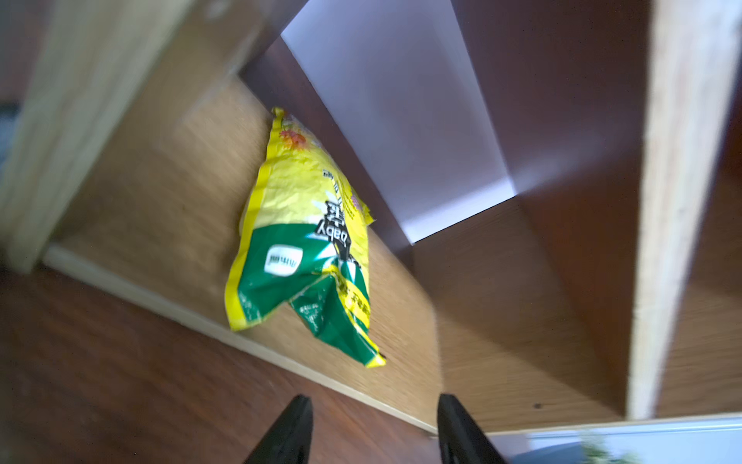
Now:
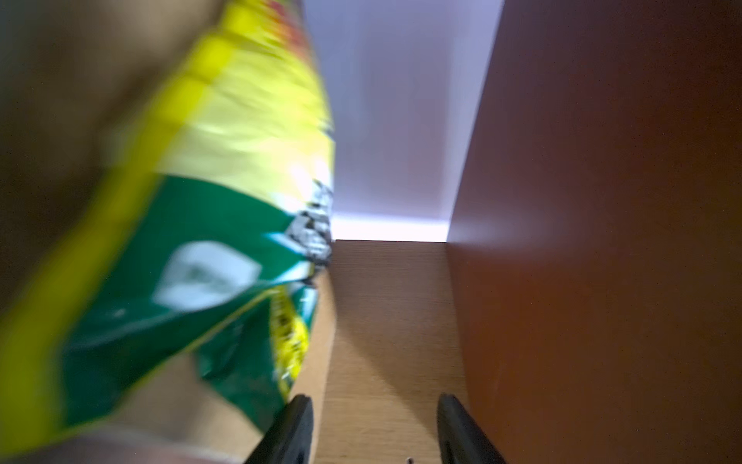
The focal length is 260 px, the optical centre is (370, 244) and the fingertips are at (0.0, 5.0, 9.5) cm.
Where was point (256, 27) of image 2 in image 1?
[279, 149]
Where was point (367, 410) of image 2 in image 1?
[482, 371]
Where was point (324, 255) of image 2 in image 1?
[342, 237]
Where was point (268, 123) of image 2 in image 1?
[292, 188]
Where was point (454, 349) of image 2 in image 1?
[553, 290]
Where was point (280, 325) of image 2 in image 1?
[341, 288]
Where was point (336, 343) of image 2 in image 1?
[439, 324]
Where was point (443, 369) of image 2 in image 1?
[548, 315]
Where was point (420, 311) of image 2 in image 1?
[508, 269]
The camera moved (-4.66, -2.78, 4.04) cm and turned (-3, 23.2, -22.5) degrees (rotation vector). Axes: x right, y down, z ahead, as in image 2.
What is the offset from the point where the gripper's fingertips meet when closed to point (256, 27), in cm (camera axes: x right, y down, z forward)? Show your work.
In image 1: (279, 149)
Lens distortion: small, but non-square pixels can throw off triangulation
Depth by eye ≈ 8.4 cm
Right of the camera ≈ -3.7 cm
Down from the camera ≈ -6.6 cm
From the fingertips = (right, down, depth) − fingertips = (-3.7, -6.6, 8.4) − (0.0, 5.0, 9.5) = (-3.7, -11.6, -1.1) cm
Between the fingers? no
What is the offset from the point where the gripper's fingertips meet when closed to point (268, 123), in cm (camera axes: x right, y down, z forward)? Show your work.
In image 1: (292, 188)
Lens distortion: small
Corrected for the turn = (292, 188) rotated by (3, -23.2, 22.5) degrees = (194, 104)
Parallax in x = 194 − 268 = -74 px
Pixels from centre = 194 − 370 = -176 px
Depth = (focal length × move right − pixels from centre × move ahead) ÷ parallax = (260 × (-4.66) − (-176) × 4.04) ÷ (-74) = (-1211.6 − (-711.04)) ÷ (-74) = -500.56 ÷ (-74) = 6.8 cm
Right of the camera = (x − centre x) × depth ÷ focal length = (268 − 370) × 6.8 ÷ 260 = -2.7 cm
Down from the camera = (y − centre y) × depth ÷ focal length = (123 − 244) × 6.8 ÷ 260 = -3.2 cm
From the fingertips = (right, down, depth) − fingertips = (-2.7, -3.2, 6.8) − (0.0, 5.0, 9.5) = (-2.7, -8.2, -2.7) cm
Between the fingers? no
